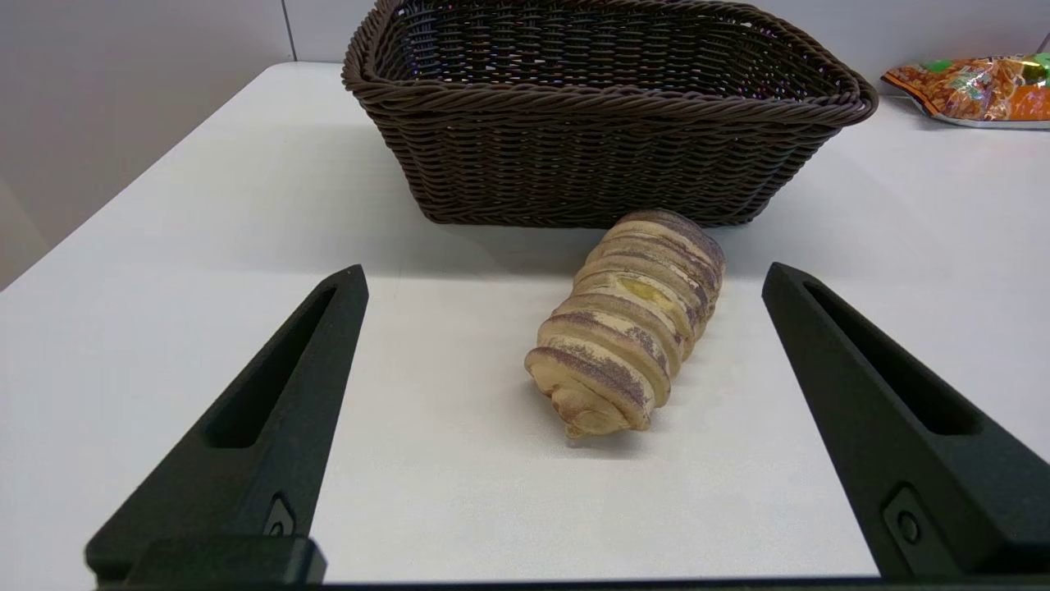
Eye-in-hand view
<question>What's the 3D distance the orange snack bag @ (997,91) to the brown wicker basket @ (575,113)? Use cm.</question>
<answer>52.7</answer>
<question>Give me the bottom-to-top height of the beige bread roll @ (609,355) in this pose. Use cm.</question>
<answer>4.5</answer>
